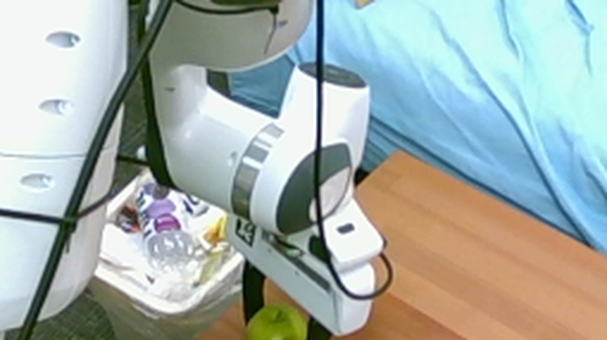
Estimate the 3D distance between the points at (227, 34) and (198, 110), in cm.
19.6
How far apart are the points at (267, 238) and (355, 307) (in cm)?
13.1
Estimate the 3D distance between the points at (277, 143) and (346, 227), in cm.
15.0
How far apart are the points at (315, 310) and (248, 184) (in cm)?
20.9
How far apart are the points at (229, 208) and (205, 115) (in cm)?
8.7
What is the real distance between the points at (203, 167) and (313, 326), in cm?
25.0
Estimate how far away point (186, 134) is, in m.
0.834
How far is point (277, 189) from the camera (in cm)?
81.9
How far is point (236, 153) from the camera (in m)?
0.830
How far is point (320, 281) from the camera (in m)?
0.965
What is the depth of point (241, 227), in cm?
104.4
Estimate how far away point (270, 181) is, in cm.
82.0
